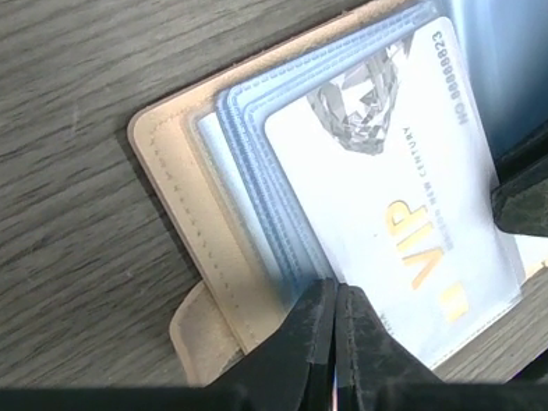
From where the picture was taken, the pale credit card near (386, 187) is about 15 cm away.
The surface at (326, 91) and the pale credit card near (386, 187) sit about 3 cm from each other.
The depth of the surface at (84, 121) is 13 cm.
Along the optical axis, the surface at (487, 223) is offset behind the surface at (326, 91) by 3 cm.
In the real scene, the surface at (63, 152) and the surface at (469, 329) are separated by 12 cm, point to point.
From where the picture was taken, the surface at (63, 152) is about 13 cm away.
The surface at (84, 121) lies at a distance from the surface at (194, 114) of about 2 cm.
